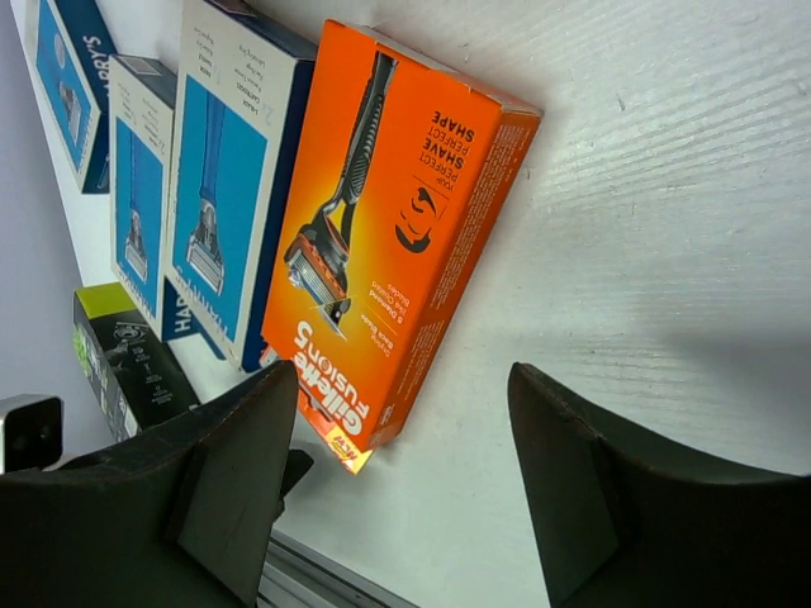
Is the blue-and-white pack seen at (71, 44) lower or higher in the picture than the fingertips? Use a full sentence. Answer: The blue-and-white pack seen at (71, 44) is higher in the picture.
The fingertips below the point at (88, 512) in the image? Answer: No.
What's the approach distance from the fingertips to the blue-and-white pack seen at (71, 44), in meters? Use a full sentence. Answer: Counting only the direction the gripper points, the blue-and-white pack seen at (71, 44) is ahead of the jaw tips by 0.346 m.
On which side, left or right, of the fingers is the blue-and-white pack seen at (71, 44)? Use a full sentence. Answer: Aligning the TCP with the blue-and-white pack seen at (71, 44) requires a shift to the left.
